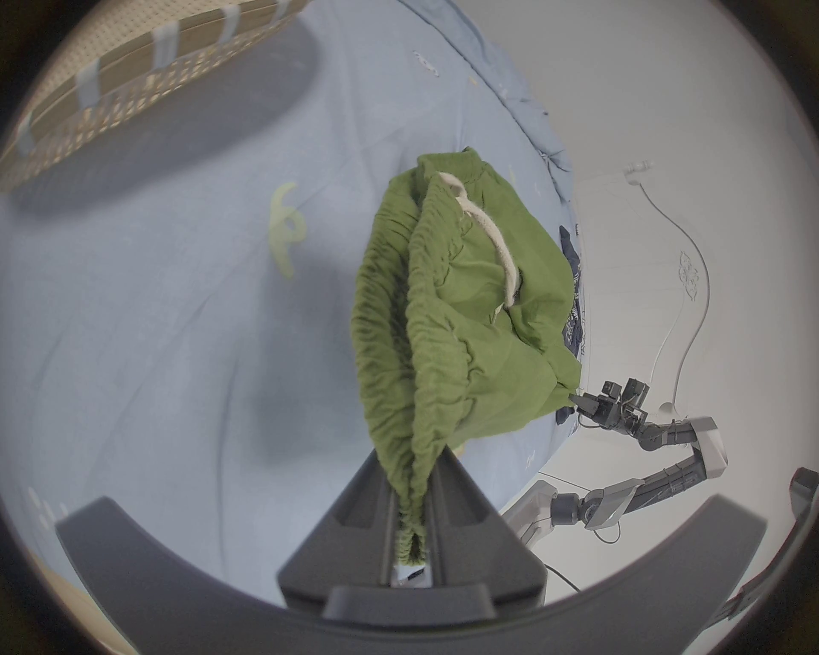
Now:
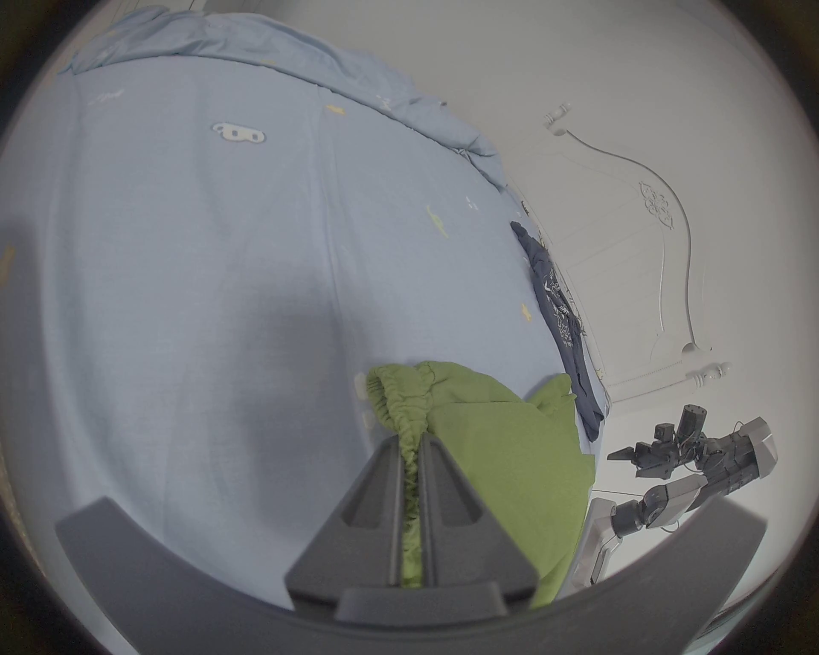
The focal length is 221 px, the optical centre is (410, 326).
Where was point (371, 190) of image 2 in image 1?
[484, 136]
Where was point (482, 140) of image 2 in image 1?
[564, 156]
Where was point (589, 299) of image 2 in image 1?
[599, 327]
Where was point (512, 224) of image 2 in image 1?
[561, 227]
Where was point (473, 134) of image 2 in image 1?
[558, 147]
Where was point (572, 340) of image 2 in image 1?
[572, 340]
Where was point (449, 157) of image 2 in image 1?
[533, 154]
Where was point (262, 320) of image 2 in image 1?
[433, 143]
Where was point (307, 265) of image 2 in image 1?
[452, 141]
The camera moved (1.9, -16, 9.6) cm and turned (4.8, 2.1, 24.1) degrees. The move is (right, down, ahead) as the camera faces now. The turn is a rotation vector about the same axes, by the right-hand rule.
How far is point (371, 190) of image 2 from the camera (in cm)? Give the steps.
Same point in image 1: (484, 136)
Lens distortion: too large to triangulate
Depth ≈ 20.8 cm
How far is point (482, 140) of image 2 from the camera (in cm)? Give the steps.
Same point in image 1: (564, 156)
Lens distortion: too large to triangulate
Depth ≈ 59.6 cm
